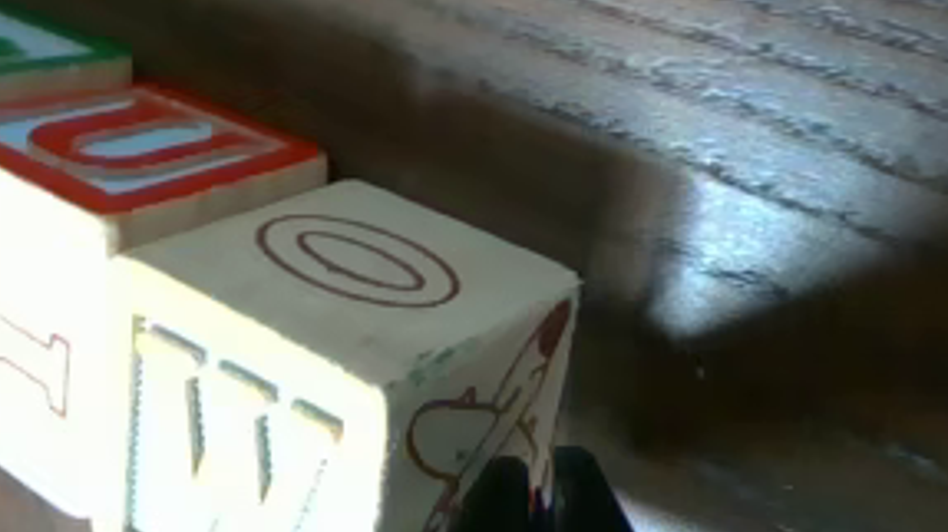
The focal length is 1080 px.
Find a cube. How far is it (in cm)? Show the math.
Position in the image: (341, 335)
Opposite edges: (119, 259), (460, 498)
Size in pixels = √((460 - 119)² + (498 - 259)²) = 416 px
True size ≈ 3.2 cm
Distance = focal length · true size / size in pixels = 1080 · 3.2 / 416 = 8.3 cm
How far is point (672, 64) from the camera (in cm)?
9.1
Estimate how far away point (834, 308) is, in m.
0.088
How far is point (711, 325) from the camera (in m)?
0.094
